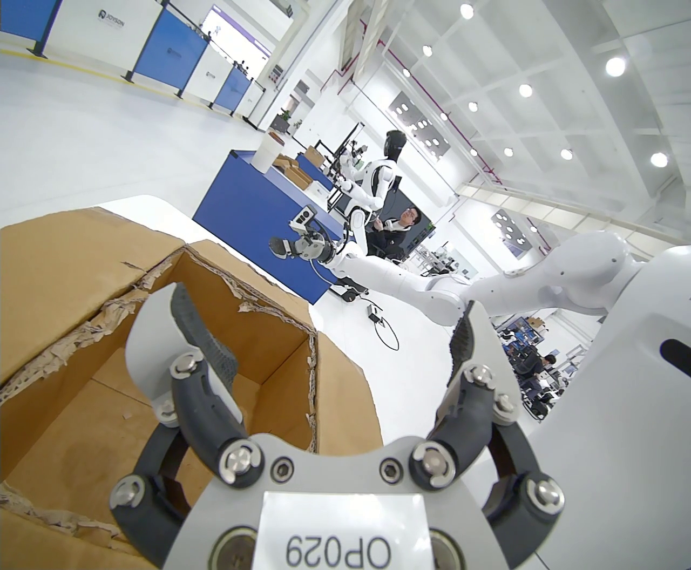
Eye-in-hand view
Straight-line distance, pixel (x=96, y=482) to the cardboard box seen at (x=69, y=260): 21 cm.
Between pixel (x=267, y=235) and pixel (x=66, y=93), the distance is 257 cm.
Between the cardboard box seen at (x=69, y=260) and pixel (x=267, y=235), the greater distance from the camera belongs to pixel (x=267, y=235).
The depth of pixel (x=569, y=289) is 44 cm.
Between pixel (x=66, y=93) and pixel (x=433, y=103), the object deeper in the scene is pixel (x=433, y=103).
